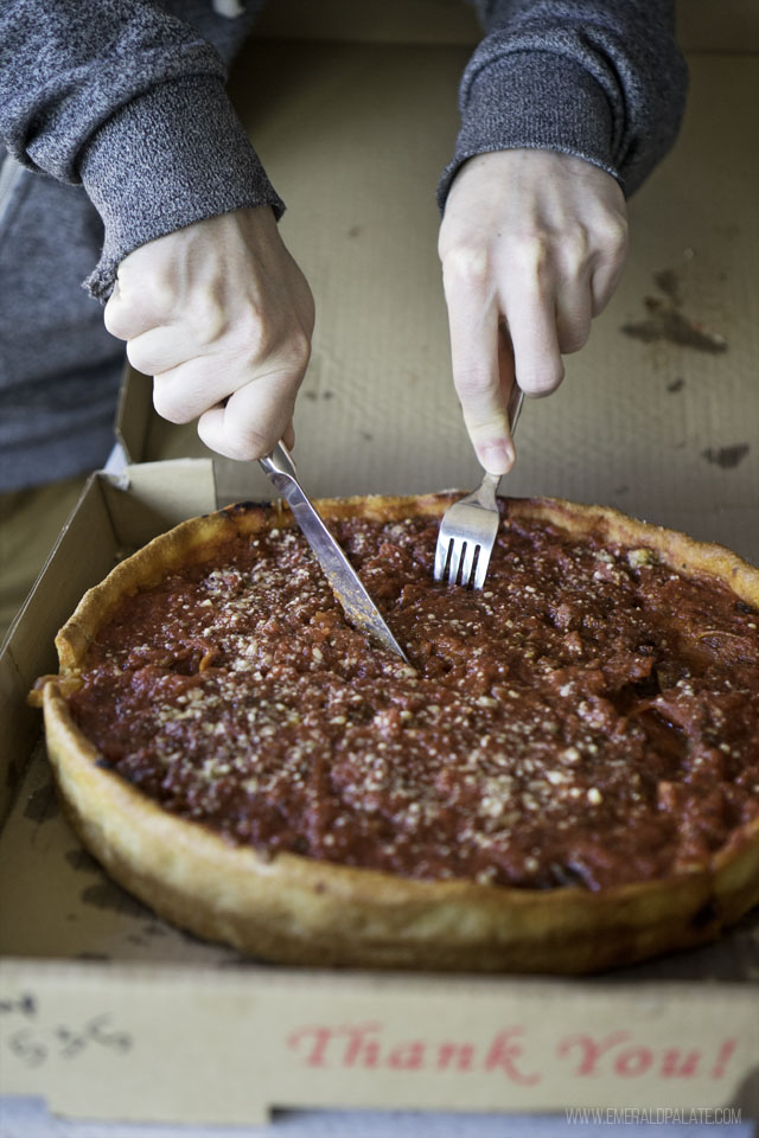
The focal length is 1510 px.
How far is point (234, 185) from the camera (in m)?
0.578
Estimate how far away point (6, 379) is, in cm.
80.7
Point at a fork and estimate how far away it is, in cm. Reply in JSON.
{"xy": [472, 525], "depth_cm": 64.6}
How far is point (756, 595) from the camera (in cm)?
63.3
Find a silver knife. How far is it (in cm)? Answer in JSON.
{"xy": [327, 551], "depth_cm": 63.5}
